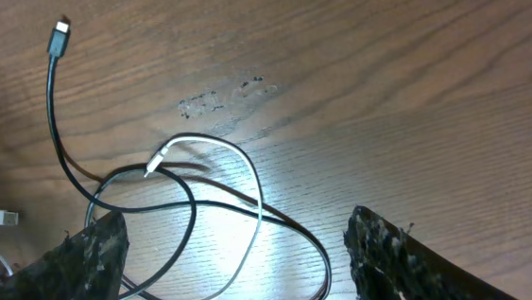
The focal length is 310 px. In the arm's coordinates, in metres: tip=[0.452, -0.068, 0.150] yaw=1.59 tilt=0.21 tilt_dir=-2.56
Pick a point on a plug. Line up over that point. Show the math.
Plug: at (3, 217)
Where the gripper would land: (253, 123)
Offset right in the picture ~ -0.251 m
Offset up in the picture ~ -0.107 m
Picture right, in the arm's axes = (cos(yaw), sin(yaw)) = (cos(1.59), sin(1.59)) = (-0.019, 1.000)
Picture up, in the arm's axes = (-sin(yaw), cos(yaw)) = (-1.000, -0.019)
Move = offset right * picture right + offset up * picture up = -0.251 * (-0.019, 1.000) + (-0.107) * (-1.000, -0.019) = (0.112, -0.249) m
Goal = tip + move = (0.452, -0.068) + (0.112, -0.249) = (0.564, -0.317) m
Length of the move = sqrt(0.112**2 + (-0.249)**2) = 0.273 m
Lined up before moving (within 0.02 m)? 0.273 >= 0.02, so no
